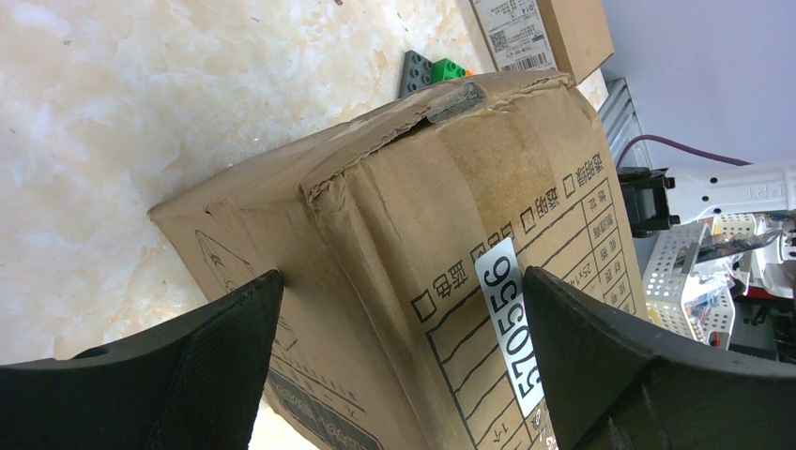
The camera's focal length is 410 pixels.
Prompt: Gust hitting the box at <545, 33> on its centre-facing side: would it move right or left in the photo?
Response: right

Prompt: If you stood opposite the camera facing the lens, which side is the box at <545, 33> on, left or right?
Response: left

